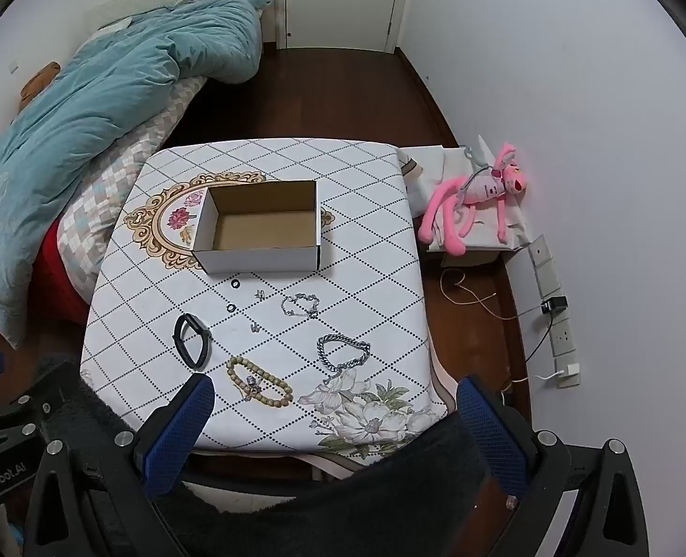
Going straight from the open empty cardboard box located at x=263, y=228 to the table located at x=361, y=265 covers 0.173 m.
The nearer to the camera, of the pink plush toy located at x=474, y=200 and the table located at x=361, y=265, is the table.
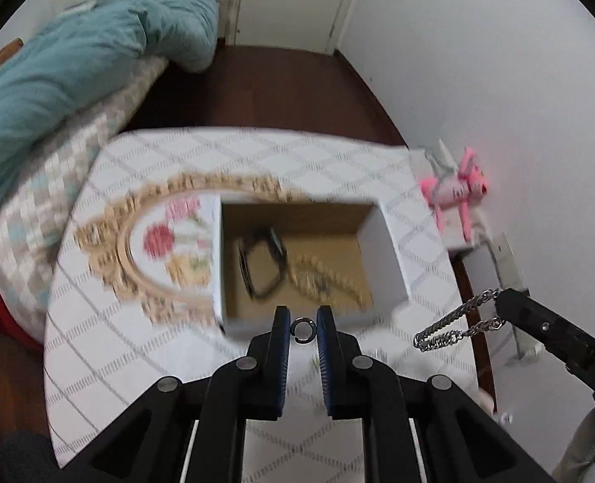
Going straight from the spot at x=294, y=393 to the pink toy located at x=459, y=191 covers 0.813 m.
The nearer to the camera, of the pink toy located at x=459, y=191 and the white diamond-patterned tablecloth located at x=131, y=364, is the white diamond-patterned tablecloth.
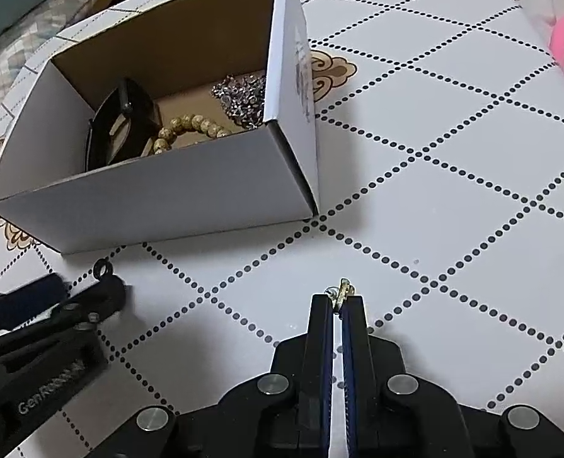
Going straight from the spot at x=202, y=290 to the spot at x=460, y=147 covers 0.151 m.
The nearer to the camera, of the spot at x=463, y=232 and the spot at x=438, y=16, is the spot at x=463, y=232.
